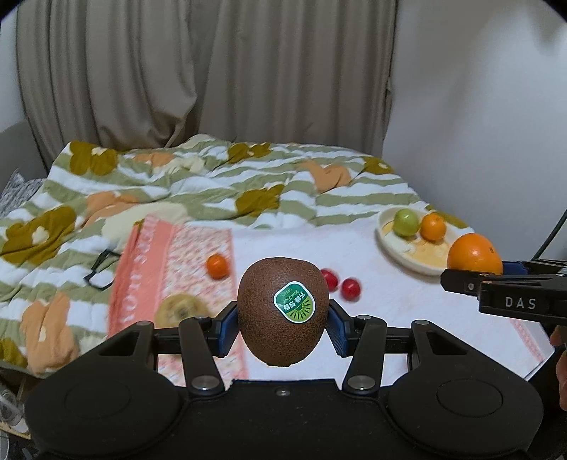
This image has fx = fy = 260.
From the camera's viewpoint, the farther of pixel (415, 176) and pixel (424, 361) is pixel (415, 176).
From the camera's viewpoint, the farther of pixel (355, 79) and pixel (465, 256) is pixel (355, 79).
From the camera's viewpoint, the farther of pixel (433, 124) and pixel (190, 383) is pixel (433, 124).
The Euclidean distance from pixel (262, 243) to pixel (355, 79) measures 136 cm.
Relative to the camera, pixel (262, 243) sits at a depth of 45 cm.
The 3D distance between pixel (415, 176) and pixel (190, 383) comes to 142 cm.
